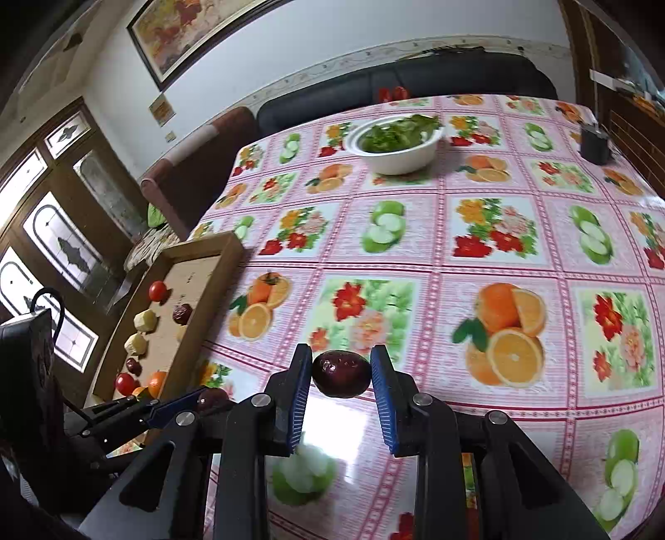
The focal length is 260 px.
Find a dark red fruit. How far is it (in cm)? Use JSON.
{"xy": [340, 374], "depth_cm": 11.4}
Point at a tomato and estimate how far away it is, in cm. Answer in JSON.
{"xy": [158, 291], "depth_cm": 33.7}
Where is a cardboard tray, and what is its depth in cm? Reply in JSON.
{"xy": [197, 271], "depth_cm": 36.7}
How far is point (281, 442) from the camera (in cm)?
6.6
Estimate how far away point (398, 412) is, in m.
0.075
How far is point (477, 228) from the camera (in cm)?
23.6
